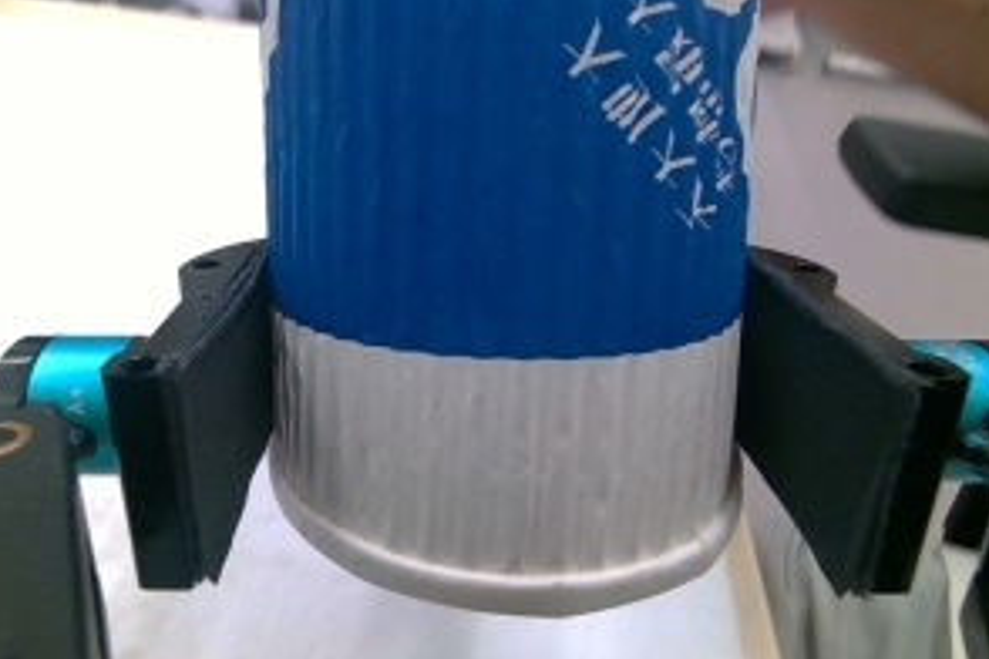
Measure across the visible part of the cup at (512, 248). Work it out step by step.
Actual span ≈ 5.5 cm
Edge pixels: (270, 248), (745, 248)
Span in pixels = 745 - 270 = 475 px
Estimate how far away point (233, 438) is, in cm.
8.3
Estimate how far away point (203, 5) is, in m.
1.824
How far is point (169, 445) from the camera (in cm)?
7.2
